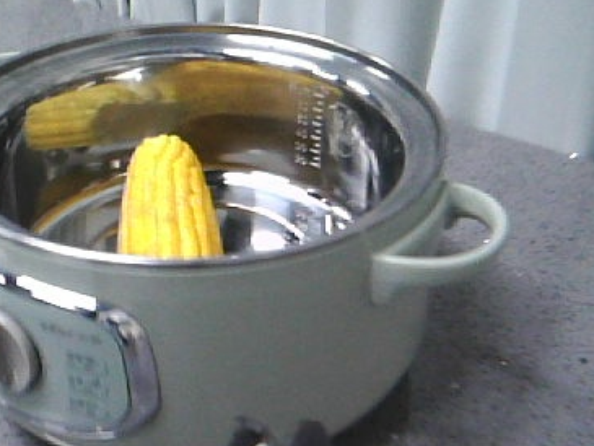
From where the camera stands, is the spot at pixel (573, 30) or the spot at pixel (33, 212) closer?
The spot at pixel (33, 212)
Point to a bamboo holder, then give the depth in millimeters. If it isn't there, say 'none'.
none
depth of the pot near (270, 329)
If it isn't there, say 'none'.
299 mm
